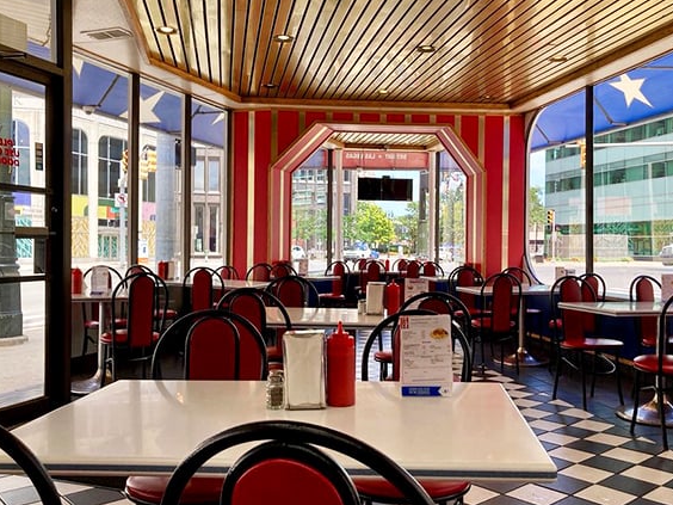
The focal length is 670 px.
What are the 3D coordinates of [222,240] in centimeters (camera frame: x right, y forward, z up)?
(-162, 954, 17)

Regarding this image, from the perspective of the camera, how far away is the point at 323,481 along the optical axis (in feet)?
3.52

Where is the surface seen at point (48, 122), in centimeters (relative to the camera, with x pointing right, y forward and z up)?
(-210, 496, 95)

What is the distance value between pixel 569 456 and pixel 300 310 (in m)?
2.15

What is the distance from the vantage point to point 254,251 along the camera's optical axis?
30.9 feet

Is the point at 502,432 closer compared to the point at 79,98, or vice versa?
the point at 502,432

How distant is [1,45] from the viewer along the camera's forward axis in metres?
4.37

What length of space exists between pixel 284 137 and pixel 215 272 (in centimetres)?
302

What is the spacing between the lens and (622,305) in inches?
213

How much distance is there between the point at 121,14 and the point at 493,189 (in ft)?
18.5

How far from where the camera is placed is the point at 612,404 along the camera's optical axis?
530 cm

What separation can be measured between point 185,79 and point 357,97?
245 cm

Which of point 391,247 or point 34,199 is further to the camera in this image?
point 391,247

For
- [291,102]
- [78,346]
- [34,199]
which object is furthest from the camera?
[291,102]

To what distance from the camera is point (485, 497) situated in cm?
337

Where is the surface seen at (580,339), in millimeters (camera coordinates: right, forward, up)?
(2039, 5493, -728)

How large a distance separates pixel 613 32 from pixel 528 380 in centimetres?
334

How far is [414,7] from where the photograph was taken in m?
5.55

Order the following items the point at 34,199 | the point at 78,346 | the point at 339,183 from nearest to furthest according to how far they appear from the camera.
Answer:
the point at 34,199
the point at 78,346
the point at 339,183

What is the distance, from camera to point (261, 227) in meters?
9.43

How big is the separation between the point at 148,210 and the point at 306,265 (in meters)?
2.47

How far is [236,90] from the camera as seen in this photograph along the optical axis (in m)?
8.86

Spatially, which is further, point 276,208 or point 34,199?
point 276,208
